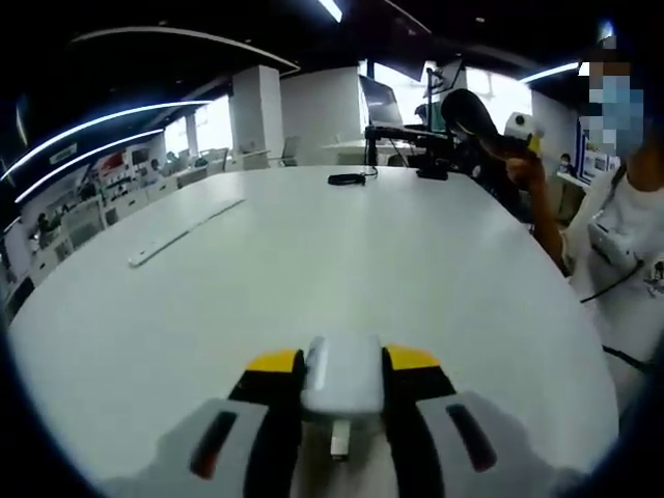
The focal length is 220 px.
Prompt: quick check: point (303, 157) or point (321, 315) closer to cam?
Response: point (321, 315)

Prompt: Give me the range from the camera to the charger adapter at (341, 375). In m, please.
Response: about 0.077 meters

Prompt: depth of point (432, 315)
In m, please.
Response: about 0.148 meters

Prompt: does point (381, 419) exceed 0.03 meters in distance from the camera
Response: yes

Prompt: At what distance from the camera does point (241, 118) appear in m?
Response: about 3.494 meters

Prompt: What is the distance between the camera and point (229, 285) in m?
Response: about 0.193 meters

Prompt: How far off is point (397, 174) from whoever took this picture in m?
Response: about 0.611 meters

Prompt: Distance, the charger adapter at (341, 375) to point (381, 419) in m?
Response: about 0.025 meters

